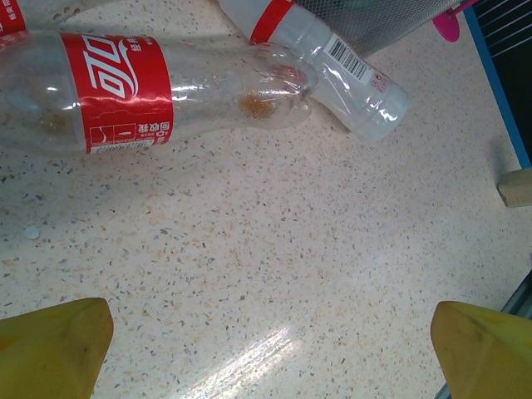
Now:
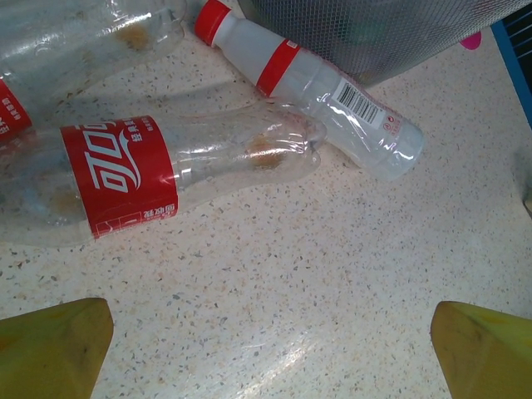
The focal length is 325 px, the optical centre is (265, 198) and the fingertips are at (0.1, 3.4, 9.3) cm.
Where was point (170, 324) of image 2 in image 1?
[156, 258]
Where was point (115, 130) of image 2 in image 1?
[115, 39]
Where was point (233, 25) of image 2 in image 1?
out of view
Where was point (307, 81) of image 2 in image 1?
[300, 35]
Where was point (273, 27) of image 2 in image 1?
out of view
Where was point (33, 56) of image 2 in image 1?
out of view
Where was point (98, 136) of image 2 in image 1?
[97, 41]
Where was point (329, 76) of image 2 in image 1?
[321, 31]
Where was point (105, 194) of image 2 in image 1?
[101, 96]
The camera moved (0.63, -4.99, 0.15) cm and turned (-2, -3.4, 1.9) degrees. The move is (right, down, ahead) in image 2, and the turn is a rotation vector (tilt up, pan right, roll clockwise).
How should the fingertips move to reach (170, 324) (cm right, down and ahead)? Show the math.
Same point in image 1: (156, 258)
Lens distortion: small
With the camera's turn undone = (156, 258) rotated by (2, 3.4, -1.9) degrees = (179, 249)
Disparity in y = 249 - 324 = -75 px
Pixels from centre = 249 - 198 = 51 px
Depth = (focal length · move down - pixels from centre · move ahead) / disparity = (325 · (-4.99) - 51 · 0.15) / (-75) = (-1621.75 - 7.65) / (-75) = -1629.4 / (-75) = 21.7 cm
Right of the camera ≈ -6.5 cm
Down from the camera ≈ 8.5 cm
From the fingertips = (right, down, depth) - fingertips = (-6.5, 8.5, 21.7) - (0.1, 3.4, 9.3) = (-6.6, 5.1, 12.4) cm
If I closed now, would that point be between the fingertips? no
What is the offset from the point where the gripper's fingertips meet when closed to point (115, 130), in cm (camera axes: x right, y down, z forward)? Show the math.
Same point in image 1: (115, 39)
Lens distortion: small
With the camera's turn undone = (115, 39) rotated by (2, 3.4, -1.9) degrees = (130, 34)
Disparity in y = 34 - 130 = -96 px
Pixels from centre = 34 - 198 = -164 px
Depth = (focal length · move down - pixels from centre · move ahead) / disparity = (325 · (-4.99) - (-164) · 0.15) / (-96) = (-1621.75 - (-24.6)) / (-96) = -1597.15 / (-96) = 16.6 cm
Right of the camera = (x - centre x) · depth / focal length = (115 - 265) · 16.6 / 325 = -7.7 cm
Down from the camera = (y - centre y) · depth / focal length = (130 - 198) · 16.6 / 325 = -3.5 cm
From the fingertips = (right, down, depth) - fingertips = (-7.7, -3.5, 16.6) - (0.1, 3.4, 9.3) = (-7.8, -6.9, 7.3) cm
If I closed now, would that point be between the fingertips? no
